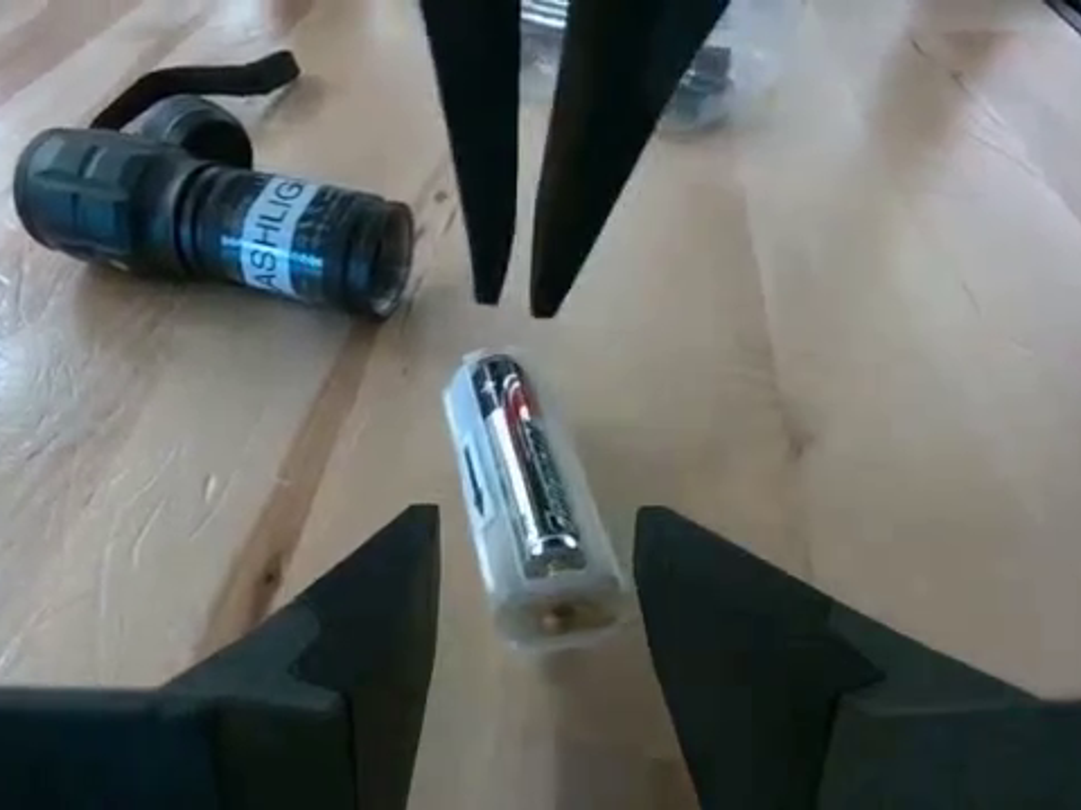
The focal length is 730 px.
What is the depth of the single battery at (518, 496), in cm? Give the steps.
Actual span ≈ 2.0 cm
Endpoints: (468, 513), (583, 475)
Apparent span = √((583 - 468)² + (513 - 475)²) = 121 px
Depth = focal length × actual span / apparent span = 730 × 2.0 / 121 = 12.1 cm
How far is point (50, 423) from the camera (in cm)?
15.6
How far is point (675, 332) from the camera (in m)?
0.170
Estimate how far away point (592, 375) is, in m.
0.161
